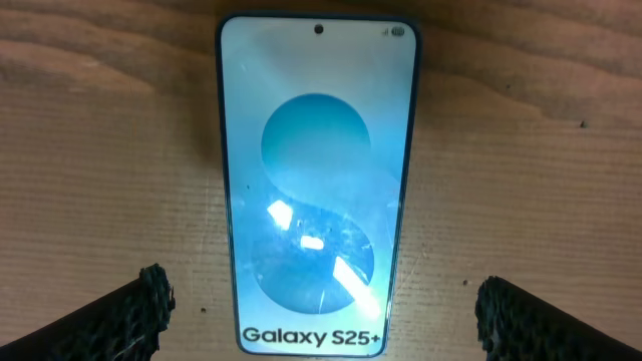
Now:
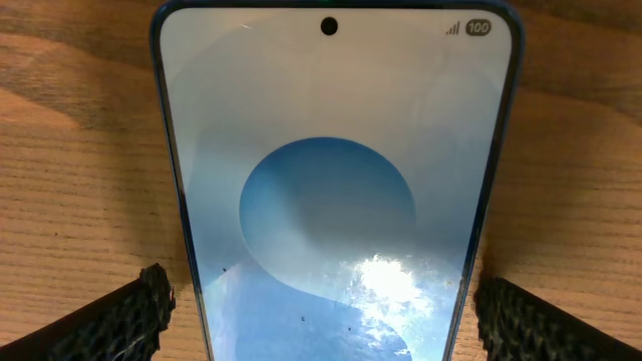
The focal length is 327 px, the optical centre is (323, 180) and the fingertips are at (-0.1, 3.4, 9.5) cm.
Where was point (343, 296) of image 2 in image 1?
[326, 205]
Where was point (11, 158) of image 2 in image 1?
[104, 114]
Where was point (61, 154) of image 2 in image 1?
[141, 111]
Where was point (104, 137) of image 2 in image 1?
[173, 99]
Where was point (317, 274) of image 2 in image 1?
[310, 189]
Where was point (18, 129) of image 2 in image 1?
[113, 94]
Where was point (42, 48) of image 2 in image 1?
[140, 41]
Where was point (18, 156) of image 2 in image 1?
[110, 112]
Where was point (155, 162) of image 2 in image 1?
[205, 115]
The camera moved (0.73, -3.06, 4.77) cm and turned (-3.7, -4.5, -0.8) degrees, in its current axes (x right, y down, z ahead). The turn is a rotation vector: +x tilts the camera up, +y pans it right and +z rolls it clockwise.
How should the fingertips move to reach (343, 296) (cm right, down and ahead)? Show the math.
In image 1: (326, 205)
Lens distortion: small
Without the rotation = (326, 205) rotated by (3.7, 4.5, 0.8) degrees = (352, 184)
Parallax in y = 184 − 296 = -112 px
Pixels from centre = 184 − 180 = 4 px
Depth = (focal length × move down − pixels from centre × move ahead) / parallax = (327 × (-3.06) − 4 × 4.77) / (-112) = (-1000.62 − 19.08) / (-112) = -1019.7 / (-112) = 9.1 cm
Right of the camera = (x − centre x) × depth / focal length = (343 − 323) × 9.1 / 327 = 0.6 cm
Down from the camera = (y − centre y) × depth / focal length = (296 − 180) × 9.1 / 327 = 3.2 cm
From the fingertips = (right, down, depth) − fingertips = (0.6, 3.2, 9.1) − (-0.1, 3.4, 9.5) = (0.7, -0.2, -0.4) cm
Between the fingers? yes
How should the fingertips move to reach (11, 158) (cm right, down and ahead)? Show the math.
In image 1: (104, 114)
Lens distortion: small
Without the rotation = (104, 114) rotated by (3.7, 4.5, 0.8) degrees = (138, 93)
Parallax in x = 138 − 11 = 127 px
Pixels from centre = 138 − 323 = -185 px
Depth = (focal length × move right − pixels from centre × move ahead) / parallax = (327 × 0.73 − (-185) × 4.77) / 127 = (238.71 − (-882.45)) / 127 = 1121.16 / 127 = 8.8 cm
Right of the camera = (x − centre x) × depth / focal length = (11 − 323) × 8.8 / 327 = -8.4 cm
Down from the camera = (y − centre y) × depth / focal length = (158 − 180) × 8.8 / 327 = -0.6 cm
From the fingertips = (right, down, depth) − fingertips = (-8.4, -0.6, 8.8) − (-0.1, 3.4, 9.5) = (-8.3, -4.0, -0.7) cm
Between the fingers? no
